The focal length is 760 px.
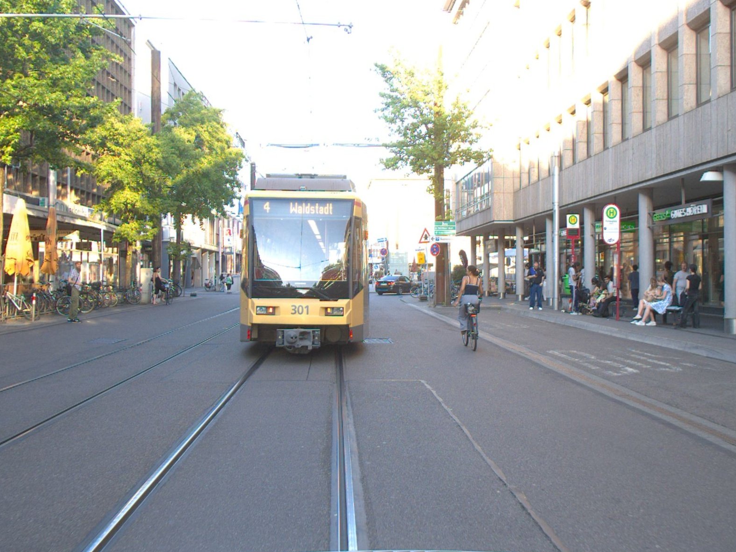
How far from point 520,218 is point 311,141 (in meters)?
10.8

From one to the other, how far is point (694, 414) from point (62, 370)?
9.76 meters

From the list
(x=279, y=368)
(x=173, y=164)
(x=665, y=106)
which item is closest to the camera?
(x=279, y=368)

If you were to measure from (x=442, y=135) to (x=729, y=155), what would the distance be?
19124mm

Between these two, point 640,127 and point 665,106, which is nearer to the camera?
point 665,106

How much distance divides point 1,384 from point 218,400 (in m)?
3.84

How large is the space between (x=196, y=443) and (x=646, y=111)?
1960cm

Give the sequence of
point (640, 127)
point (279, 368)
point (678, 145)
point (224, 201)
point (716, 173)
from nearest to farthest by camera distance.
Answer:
point (279, 368) → point (716, 173) → point (678, 145) → point (640, 127) → point (224, 201)

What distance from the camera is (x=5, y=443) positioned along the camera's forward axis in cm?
716

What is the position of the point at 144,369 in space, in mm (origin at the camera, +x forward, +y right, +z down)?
(12798, -3762, 1498)

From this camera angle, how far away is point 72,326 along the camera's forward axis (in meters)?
22.0

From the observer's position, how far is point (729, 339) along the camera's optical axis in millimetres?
15609

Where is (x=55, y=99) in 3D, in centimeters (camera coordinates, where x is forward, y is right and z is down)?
(1988, -818, -440)

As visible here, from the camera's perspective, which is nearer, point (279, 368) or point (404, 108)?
point (279, 368)

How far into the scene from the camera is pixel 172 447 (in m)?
6.94

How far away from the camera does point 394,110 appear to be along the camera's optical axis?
35618mm

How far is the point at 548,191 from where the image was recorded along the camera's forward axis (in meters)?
32.0

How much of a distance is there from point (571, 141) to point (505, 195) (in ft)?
29.0

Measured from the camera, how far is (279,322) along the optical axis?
12.9 metres

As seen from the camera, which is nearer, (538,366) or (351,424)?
(351,424)

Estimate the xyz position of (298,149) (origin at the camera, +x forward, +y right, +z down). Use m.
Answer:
(39.43, -3.61, -6.26)

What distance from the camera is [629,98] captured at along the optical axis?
22926 mm

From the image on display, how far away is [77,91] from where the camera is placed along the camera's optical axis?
869 inches
